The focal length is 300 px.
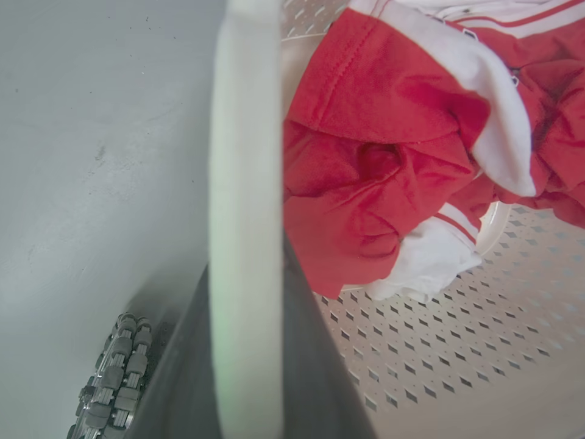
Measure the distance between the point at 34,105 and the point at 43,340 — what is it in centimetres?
32.9

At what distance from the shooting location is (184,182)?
39.1cm

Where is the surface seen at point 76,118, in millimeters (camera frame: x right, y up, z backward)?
(-272, 127, -342)

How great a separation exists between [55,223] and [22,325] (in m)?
0.16

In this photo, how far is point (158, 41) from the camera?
346 millimetres

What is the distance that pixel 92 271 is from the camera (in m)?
0.39

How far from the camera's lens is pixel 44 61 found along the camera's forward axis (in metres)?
0.32

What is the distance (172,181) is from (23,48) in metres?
0.23

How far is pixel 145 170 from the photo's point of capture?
1.244 feet

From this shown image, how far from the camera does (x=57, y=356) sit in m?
0.40

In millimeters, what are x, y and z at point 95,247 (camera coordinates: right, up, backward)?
(-273, -39, -387)

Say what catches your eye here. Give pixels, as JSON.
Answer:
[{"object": "roller wheel", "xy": [116, 378]}]

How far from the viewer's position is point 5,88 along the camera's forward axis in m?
0.31

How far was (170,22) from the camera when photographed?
1.130ft

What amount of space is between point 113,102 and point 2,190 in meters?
0.18
